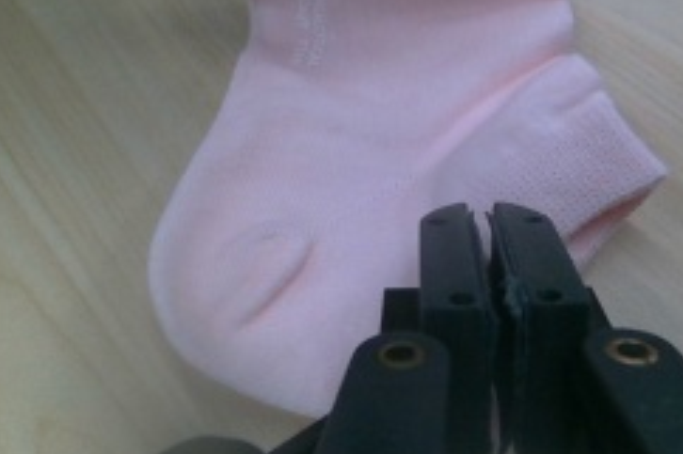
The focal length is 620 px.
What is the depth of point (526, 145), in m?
0.109
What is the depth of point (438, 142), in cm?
12.6
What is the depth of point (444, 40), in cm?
14.7
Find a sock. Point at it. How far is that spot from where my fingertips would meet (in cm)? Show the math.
Where the fingertips would meet: at (476, 255), depth ≈ 11.2 cm
Sock: at (419, 100), depth ≈ 13.6 cm
Ahead = object depth - fingertip depth = 13.6 - 11.2 = 2.4 cm
Right of the fingertips ≈ -1.1 cm
Down from the fingertips ≈ -3.3 cm
Total distance = √(ahead² + right² + down²) = √(2.4² + (-1.1)² + (-3.3)²) = 4.2 cm
